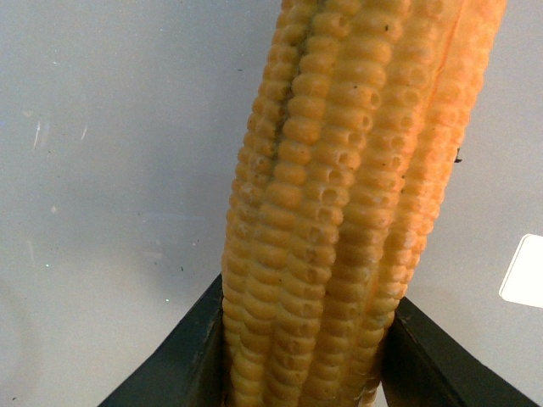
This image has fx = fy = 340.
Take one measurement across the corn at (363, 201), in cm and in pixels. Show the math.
True size ≈ 4.2 cm
Opposite edges: (237, 165), (433, 222)
Size in pixels = √((433 − 237)² + (222 − 165)²) = 204 px
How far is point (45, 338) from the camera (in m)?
0.134
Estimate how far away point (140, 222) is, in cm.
12.1
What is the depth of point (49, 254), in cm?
12.6
